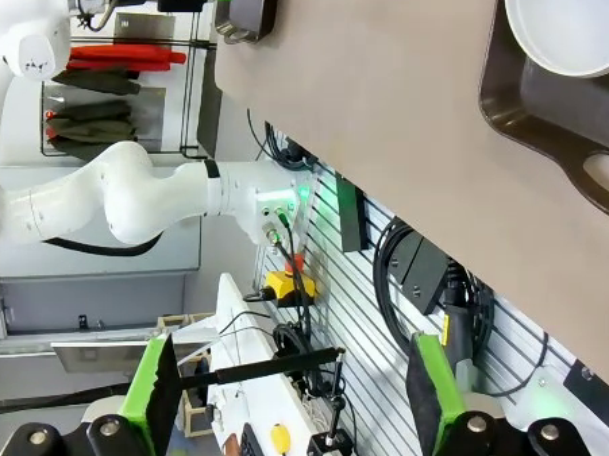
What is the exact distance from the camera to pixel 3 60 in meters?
0.577

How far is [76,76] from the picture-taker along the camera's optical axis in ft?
11.325

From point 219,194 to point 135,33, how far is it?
123.26 inches

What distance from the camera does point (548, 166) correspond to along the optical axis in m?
0.326

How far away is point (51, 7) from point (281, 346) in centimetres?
79.5

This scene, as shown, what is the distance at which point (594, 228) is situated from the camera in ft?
0.956

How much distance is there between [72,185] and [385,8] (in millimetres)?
653

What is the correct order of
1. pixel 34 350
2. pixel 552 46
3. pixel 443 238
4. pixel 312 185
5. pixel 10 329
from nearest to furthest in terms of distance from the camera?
1. pixel 552 46
2. pixel 443 238
3. pixel 312 185
4. pixel 34 350
5. pixel 10 329

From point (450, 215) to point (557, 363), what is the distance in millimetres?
220

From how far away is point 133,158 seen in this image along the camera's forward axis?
0.907m

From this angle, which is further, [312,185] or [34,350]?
[34,350]

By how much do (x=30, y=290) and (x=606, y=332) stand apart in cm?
481.7

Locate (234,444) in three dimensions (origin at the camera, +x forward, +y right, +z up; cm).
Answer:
(134.8, -20.4, -64.4)

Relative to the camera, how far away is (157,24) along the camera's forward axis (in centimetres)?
353.2

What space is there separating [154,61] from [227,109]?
0.721m

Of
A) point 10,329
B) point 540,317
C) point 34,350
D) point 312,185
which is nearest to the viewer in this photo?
point 540,317

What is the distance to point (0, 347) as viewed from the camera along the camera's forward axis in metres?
3.380

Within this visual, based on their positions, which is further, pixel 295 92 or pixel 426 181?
pixel 295 92

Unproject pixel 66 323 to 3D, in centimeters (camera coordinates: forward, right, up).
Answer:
(444.3, -236.6, -96.4)

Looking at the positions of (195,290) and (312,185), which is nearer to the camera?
(312,185)

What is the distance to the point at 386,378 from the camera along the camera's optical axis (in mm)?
787

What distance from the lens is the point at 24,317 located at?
13.975ft

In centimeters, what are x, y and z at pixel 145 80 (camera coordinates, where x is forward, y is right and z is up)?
(377.8, -131.3, 122.2)
